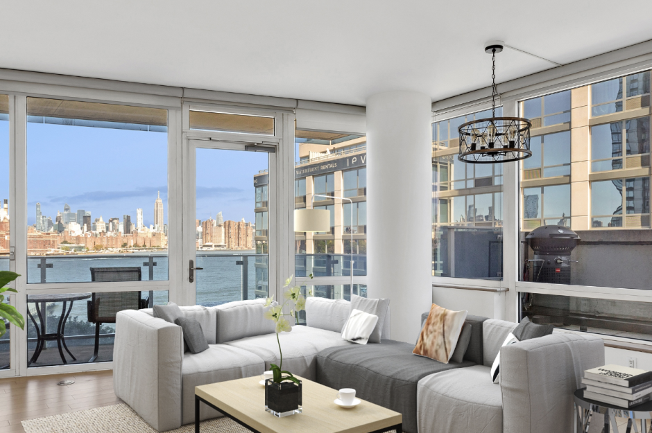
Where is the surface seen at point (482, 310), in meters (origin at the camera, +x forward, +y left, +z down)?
(5.45, -1.54, 0.94)

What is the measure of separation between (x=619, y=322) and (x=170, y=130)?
4315 mm

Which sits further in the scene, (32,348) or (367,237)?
(367,237)

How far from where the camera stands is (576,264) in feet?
15.8

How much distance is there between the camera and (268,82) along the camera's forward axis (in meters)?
5.14

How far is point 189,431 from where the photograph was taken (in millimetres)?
3302

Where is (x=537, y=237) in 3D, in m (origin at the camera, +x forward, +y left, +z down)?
(5.15, -1.95, 0.20)

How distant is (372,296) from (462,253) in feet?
3.54

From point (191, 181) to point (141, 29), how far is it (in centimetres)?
182

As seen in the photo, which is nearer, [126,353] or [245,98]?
[126,353]

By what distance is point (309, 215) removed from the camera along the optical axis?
532cm

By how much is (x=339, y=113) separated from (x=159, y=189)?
2128 millimetres

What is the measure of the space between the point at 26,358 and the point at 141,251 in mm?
1373

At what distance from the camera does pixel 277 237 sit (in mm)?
5698

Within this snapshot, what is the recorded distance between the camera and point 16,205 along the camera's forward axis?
4661 millimetres

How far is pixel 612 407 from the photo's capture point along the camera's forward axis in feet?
8.33

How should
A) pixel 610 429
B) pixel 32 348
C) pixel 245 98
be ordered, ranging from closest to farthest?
1. pixel 610 429
2. pixel 32 348
3. pixel 245 98

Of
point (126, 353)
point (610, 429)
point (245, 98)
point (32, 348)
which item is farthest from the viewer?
point (245, 98)

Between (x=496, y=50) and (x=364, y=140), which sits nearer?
(x=496, y=50)

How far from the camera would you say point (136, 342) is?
11.9 feet

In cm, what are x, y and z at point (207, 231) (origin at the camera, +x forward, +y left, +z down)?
(539, 119, 16)

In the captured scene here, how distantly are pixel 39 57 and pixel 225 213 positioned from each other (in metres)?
2.14

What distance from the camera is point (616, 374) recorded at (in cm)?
259
